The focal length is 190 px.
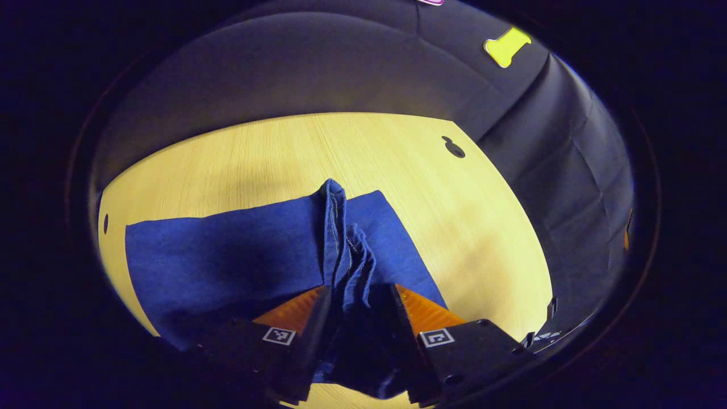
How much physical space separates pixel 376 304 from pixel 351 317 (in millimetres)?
26

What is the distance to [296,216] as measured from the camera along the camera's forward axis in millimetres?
169

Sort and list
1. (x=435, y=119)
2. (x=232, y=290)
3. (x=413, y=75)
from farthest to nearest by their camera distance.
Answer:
(x=435, y=119) > (x=413, y=75) > (x=232, y=290)

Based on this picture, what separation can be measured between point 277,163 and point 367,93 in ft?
0.660

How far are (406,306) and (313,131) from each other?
0.913 ft

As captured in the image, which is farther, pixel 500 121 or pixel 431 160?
pixel 500 121

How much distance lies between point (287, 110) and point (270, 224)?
209mm

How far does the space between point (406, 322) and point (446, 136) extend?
1.380 ft

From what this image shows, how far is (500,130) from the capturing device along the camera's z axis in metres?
0.494

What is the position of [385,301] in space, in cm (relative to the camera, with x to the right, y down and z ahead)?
(1.9, 9.5, 14.2)

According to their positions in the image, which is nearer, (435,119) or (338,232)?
(338,232)

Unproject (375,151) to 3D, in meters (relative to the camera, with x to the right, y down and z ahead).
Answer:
(0.018, -0.100, 0.268)

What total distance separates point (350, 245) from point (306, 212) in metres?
0.057

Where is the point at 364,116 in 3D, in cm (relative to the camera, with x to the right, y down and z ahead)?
(0.1, -19.6, 30.2)

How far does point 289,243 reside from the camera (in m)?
0.152

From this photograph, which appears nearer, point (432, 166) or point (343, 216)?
point (343, 216)

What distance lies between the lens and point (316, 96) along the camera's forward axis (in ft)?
0.738

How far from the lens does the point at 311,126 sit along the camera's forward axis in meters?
0.255

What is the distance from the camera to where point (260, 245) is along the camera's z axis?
14.3 cm

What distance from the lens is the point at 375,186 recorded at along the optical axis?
234 millimetres

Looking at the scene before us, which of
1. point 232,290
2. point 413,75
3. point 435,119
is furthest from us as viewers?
point 435,119

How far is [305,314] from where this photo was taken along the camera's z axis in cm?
8.7

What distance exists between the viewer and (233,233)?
0.141 metres
